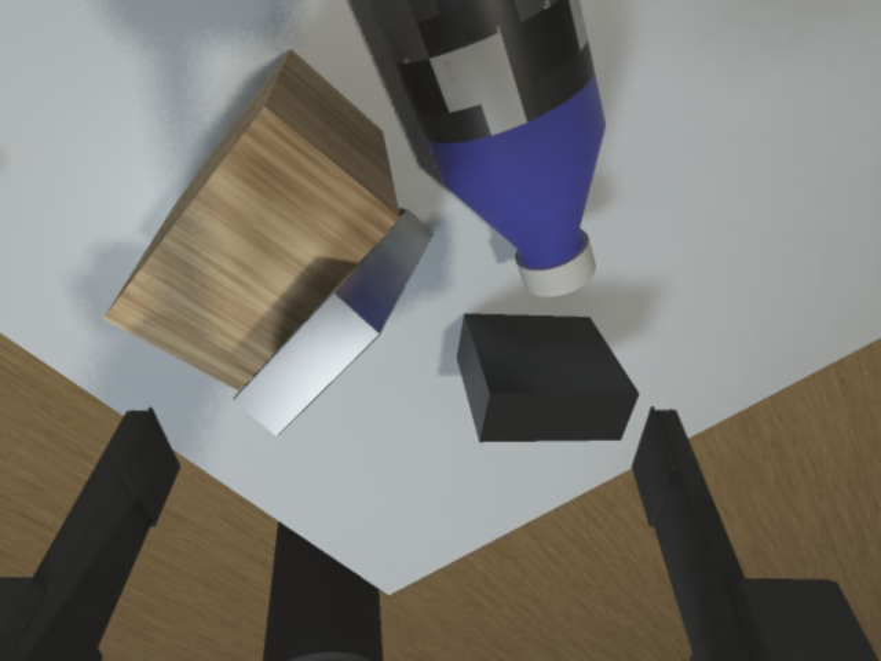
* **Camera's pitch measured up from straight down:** 35 deg
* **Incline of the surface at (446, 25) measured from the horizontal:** 25 deg
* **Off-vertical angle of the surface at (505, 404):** 90 deg
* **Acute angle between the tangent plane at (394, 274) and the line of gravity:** 0 deg
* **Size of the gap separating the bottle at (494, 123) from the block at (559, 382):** 32 mm
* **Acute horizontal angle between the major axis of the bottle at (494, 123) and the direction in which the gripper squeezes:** 69 deg
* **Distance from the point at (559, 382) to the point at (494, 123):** 114 mm
